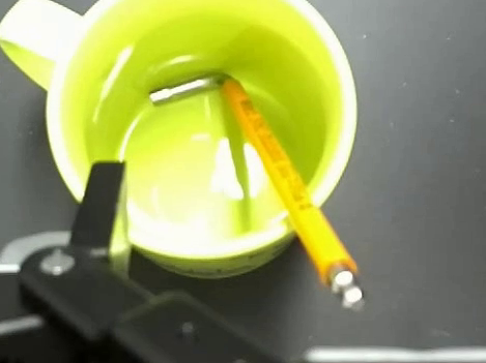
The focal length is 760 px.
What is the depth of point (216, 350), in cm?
8.8
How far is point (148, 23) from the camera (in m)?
0.242
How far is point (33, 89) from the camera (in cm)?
31.8
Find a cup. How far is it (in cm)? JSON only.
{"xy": [202, 18], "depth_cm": 24.8}
